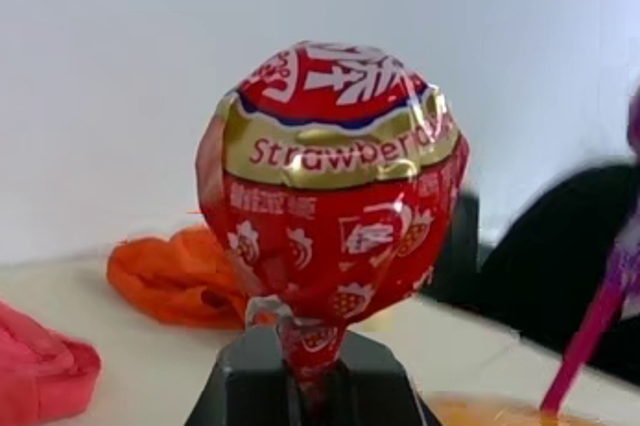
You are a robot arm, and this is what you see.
- Guess how far the red lollipop is from the lens. Answer in millimeters. Reply in plain English.
- The distance from the camera to the red lollipop is 68 millimeters.
- Looking at the picture, what's the actual width of the red lollipop? Answer in millimeters. Reply in plain English.
- The red lollipop has a width of 28 millimeters.
